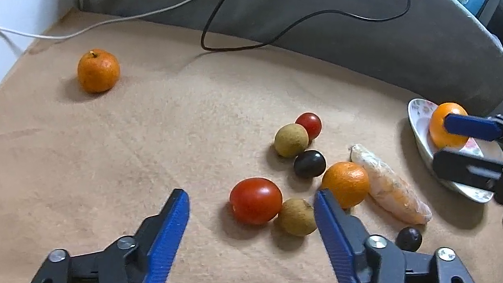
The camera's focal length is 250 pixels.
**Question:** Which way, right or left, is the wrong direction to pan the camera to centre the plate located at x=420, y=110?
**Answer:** left

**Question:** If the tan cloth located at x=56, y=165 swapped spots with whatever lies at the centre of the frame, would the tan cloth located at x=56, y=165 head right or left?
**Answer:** right

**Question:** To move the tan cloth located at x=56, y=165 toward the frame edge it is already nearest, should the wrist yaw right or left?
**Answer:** right

